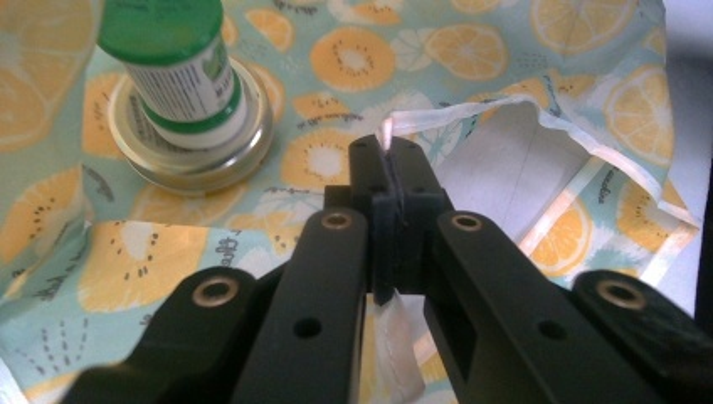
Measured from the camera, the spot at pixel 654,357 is 5.1 centimeters away.
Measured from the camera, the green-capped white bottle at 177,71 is 12.0 centimeters away.
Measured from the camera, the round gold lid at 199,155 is 15.8 centimeters away.
